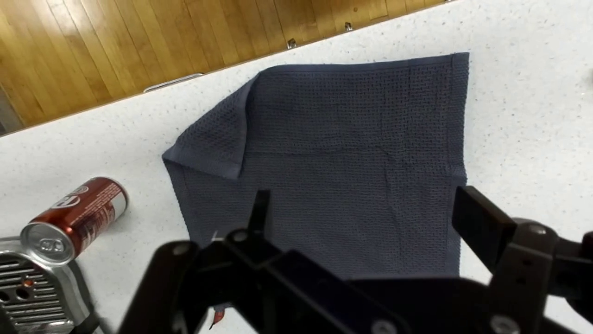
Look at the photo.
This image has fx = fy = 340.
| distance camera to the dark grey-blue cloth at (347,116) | 36.9 centimetres |
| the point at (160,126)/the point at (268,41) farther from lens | the point at (268,41) |
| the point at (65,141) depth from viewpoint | 40.9 centimetres |
